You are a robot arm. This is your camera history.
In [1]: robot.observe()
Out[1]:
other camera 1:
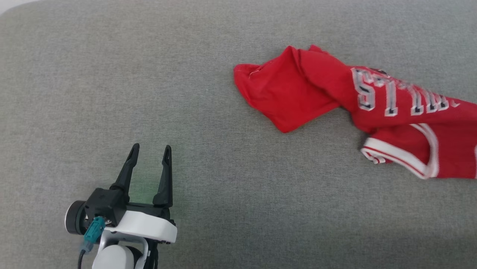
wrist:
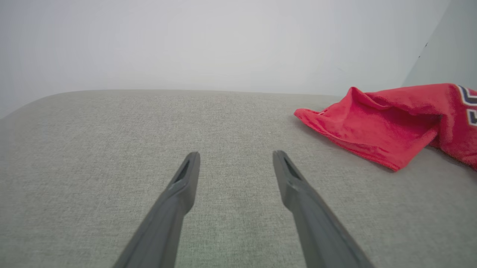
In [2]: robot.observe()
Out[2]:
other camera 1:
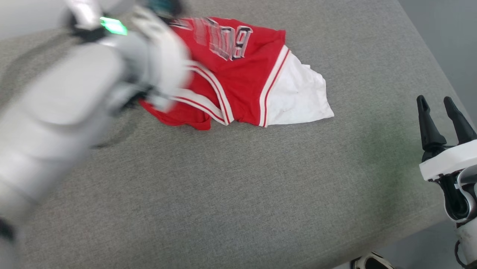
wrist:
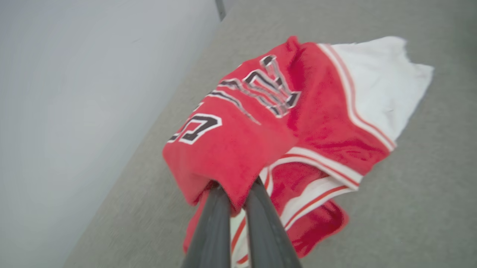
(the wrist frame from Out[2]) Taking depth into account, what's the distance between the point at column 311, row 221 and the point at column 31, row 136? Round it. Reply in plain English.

A string stretched from the point at column 311, row 221 to the point at column 31, row 136 would measure 0.39 m.

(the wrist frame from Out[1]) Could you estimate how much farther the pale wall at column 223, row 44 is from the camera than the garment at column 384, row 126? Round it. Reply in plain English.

How much farther the pale wall at column 223, row 44 is than the garment at column 384, row 126 from the camera: 0.24 m.

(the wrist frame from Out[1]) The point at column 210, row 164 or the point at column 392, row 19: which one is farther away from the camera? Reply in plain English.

As for the point at column 210, row 164 and the point at column 392, row 19, the farther away is the point at column 392, row 19.

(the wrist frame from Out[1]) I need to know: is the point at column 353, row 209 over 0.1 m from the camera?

Yes.

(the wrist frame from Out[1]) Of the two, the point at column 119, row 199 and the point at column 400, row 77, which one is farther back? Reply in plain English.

Of the two, the point at column 119, row 199 and the point at column 400, row 77, the farther is the point at column 400, row 77.

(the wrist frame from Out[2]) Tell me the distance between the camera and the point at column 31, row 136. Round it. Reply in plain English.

The camera's distance to the point at column 31, row 136 comes out to 0.25 m.

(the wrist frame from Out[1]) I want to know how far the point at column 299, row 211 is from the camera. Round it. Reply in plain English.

The distance from the camera to the point at column 299, row 211 is 0.07 m.

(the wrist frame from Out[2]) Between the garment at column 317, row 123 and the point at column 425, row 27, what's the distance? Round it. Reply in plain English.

The distance of the garment at column 317, row 123 from the point at column 425, row 27 is about 0.30 m.

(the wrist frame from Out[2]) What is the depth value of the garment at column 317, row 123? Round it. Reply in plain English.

Relative to the camera, the garment at column 317, row 123 sits at a depth of 0.20 m.

